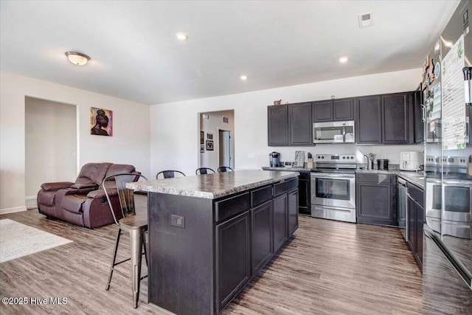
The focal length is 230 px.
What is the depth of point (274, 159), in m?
5.24
